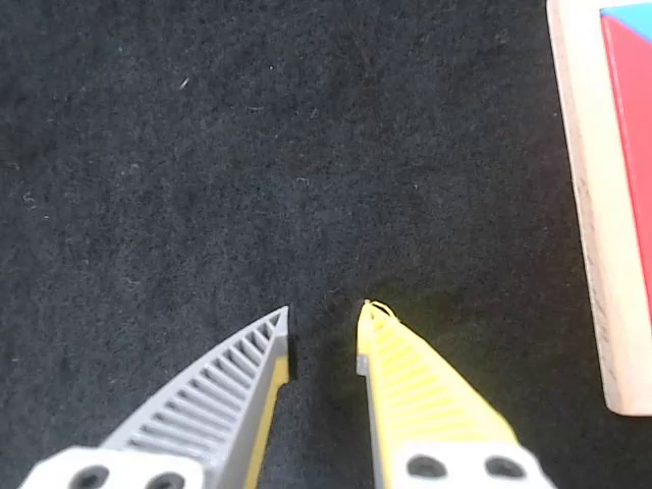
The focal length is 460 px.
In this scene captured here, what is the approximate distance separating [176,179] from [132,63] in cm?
4.2

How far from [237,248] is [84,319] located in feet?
0.175

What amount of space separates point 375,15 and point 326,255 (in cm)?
7.5

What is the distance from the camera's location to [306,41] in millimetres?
144

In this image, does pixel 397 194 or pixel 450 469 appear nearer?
pixel 450 469

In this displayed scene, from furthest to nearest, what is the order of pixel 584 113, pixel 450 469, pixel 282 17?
pixel 282 17 → pixel 584 113 → pixel 450 469

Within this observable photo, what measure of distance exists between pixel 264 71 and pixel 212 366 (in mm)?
92

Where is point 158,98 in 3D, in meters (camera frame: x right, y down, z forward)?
(-0.050, -0.045, 0.149)

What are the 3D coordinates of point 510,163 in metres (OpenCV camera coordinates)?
(0.056, -0.022, 0.133)

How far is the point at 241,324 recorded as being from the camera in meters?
0.138

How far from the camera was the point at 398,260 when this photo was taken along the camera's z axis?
0.135 meters

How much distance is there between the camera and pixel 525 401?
0.126 metres

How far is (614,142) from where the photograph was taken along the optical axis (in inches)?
4.82

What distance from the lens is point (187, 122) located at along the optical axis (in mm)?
147

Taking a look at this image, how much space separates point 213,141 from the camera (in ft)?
0.476

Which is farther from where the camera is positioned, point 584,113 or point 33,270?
point 33,270

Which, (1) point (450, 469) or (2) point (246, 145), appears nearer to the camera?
(1) point (450, 469)

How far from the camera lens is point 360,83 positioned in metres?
0.141

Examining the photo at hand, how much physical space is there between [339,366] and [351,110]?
7.6cm

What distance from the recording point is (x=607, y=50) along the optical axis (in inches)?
4.90

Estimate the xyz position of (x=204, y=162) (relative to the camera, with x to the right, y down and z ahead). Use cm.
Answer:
(-3.5, -2.4, 14.5)

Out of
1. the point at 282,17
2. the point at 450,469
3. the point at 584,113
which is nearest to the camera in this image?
the point at 450,469

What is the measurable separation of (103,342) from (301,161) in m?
0.082
